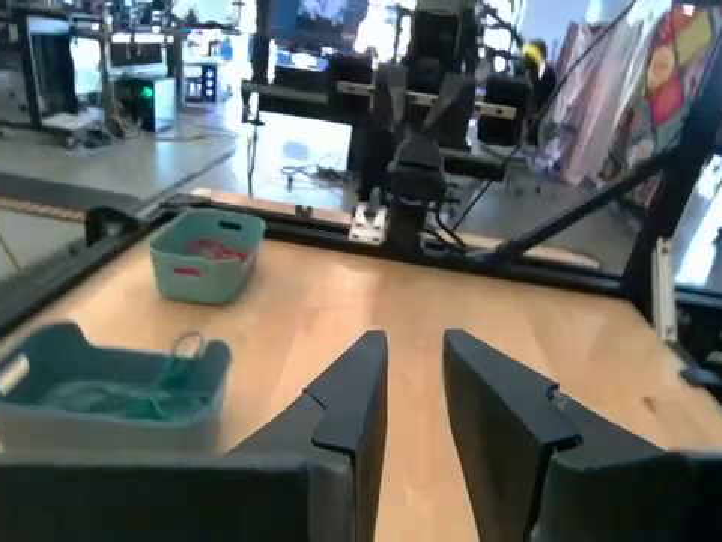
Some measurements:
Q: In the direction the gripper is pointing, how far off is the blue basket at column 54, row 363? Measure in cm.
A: 23.6 cm.
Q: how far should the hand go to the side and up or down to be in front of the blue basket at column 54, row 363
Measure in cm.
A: 25.9 cm left; 13.8 cm down.
